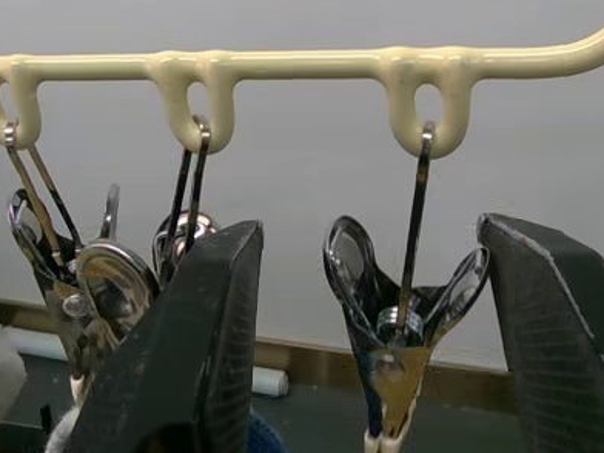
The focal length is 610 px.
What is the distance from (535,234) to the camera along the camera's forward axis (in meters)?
0.087

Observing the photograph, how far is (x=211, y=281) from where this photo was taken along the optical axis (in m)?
0.078

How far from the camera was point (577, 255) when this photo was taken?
0.261 ft

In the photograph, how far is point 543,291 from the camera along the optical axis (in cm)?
7.9

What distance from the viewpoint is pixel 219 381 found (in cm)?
6.8

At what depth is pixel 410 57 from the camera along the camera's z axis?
0.423ft

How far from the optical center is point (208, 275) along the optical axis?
3.13 inches
